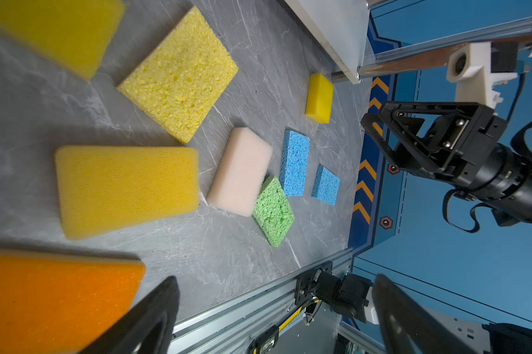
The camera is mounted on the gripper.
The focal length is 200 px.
[request] Does the blue sponge at column 296, row 142 fall short of being as close to the camera as the yellow smooth sponge at column 121, row 186?
[reply] yes
[request] A vertical partition drawn in the image halfway between the green sponge at column 272, row 214 and the yellow smooth sponge at column 121, row 186 splits the picture in two. Which part holds the yellow smooth sponge at column 121, row 186: right or left?
[reply] left
[request] If an outpainting tool extended the scene outward past the green sponge at column 272, row 214, away from the yellow smooth sponge at column 121, row 186, which border would grow, right or left?
[reply] right
